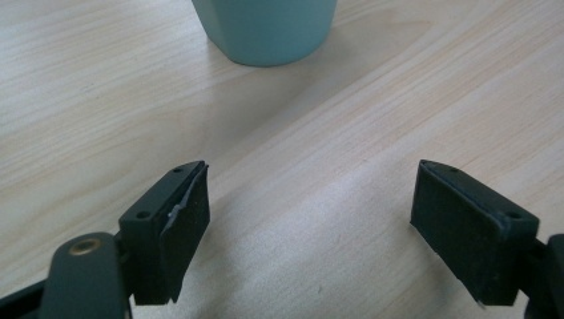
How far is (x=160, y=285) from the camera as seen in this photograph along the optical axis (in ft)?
0.216

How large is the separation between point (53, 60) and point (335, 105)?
0.506 ft

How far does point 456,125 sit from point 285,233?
9.1 cm

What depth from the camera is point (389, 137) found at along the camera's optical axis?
0.414 feet

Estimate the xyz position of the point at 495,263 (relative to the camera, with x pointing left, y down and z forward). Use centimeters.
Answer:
(-4.7, 2.3, 6.2)

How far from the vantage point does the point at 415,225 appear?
10.5 centimetres

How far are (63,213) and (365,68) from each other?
150 millimetres

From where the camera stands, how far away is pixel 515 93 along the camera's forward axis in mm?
136

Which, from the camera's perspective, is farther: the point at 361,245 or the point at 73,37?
the point at 73,37

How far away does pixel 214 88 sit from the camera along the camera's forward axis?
143 millimetres

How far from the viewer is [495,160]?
0.119 meters

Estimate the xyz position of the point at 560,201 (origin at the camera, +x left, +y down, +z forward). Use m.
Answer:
(-0.107, 0.016, 0.109)

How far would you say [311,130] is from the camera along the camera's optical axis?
0.424 feet

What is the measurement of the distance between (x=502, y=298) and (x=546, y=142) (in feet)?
0.306

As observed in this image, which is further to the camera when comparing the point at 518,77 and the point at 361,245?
the point at 518,77

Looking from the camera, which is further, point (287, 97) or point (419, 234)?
point (287, 97)

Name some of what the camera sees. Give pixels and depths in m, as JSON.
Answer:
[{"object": "teal cup", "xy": [266, 31], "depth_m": 0.129}]

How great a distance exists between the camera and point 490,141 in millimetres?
124
